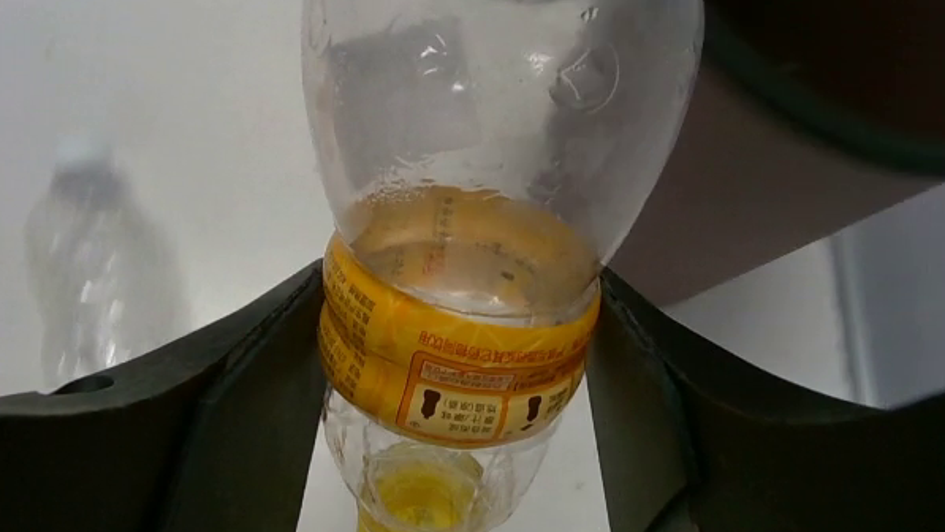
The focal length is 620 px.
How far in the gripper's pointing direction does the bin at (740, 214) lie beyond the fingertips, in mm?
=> 87 mm.
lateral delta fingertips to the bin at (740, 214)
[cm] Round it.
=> 12 cm to the right.
